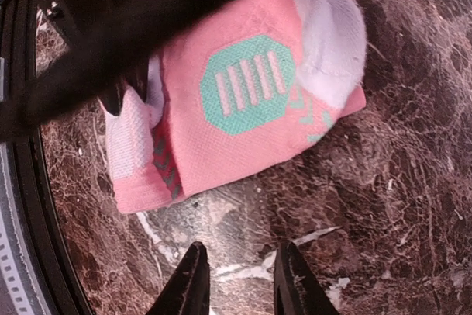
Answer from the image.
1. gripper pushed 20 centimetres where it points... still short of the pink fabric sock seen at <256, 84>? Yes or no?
No.
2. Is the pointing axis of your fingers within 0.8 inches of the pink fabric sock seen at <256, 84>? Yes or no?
No.
